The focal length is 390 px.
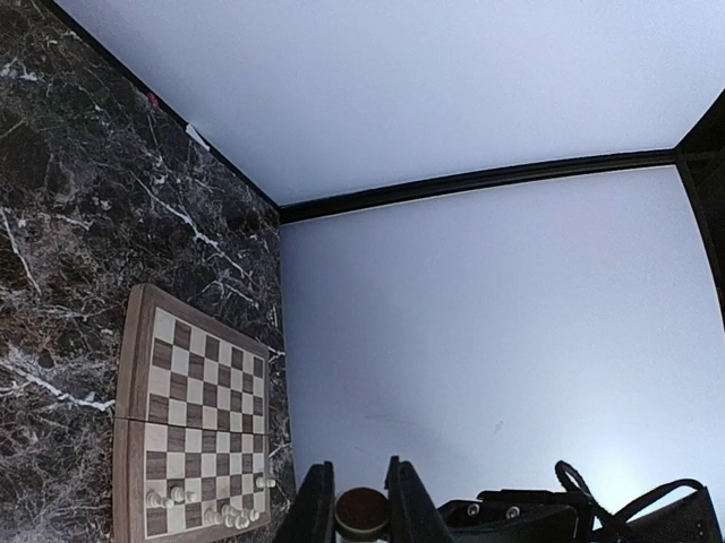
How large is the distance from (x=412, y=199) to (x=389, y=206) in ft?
0.185

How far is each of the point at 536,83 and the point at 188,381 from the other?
64.3 centimetres

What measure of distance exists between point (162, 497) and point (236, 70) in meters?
0.512

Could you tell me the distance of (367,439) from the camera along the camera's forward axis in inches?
28.58

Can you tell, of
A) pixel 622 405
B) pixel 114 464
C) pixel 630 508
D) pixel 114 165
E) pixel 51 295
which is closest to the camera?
pixel 630 508

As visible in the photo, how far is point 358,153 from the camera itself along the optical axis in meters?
0.689

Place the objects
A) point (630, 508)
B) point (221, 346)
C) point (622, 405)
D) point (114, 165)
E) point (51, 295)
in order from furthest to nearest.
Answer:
point (622, 405), point (221, 346), point (114, 165), point (51, 295), point (630, 508)

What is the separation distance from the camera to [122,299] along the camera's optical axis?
0.359 m

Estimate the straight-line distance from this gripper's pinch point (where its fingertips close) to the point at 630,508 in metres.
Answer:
0.200

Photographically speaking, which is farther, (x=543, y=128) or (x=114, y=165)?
(x=543, y=128)

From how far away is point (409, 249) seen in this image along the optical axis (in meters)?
0.811

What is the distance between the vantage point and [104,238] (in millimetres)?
342

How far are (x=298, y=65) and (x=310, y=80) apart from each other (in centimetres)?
3.6

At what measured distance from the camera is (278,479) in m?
0.604

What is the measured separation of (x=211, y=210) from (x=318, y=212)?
342 millimetres

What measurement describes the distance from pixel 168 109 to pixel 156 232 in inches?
7.71

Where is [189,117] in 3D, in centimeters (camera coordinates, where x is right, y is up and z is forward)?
(-24.6, 23.5, 52.0)

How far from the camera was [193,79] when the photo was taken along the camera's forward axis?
0.447 metres

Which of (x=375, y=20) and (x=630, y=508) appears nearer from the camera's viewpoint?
(x=630, y=508)

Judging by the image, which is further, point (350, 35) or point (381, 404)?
point (381, 404)

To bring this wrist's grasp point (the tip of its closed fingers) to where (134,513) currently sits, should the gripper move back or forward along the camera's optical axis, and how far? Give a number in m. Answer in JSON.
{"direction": "forward", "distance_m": 0.182}

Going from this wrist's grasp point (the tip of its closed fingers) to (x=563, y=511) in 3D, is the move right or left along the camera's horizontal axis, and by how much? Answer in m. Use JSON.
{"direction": "right", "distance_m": 0.083}

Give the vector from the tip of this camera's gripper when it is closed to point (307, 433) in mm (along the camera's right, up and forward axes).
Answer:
(-96, -279, 665)

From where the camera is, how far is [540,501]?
0.487ft

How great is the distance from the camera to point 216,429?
438mm

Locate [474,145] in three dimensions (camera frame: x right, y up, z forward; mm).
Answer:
(230, 243, 689)

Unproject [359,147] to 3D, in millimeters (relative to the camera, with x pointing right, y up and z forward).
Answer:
(12, 224, 670)
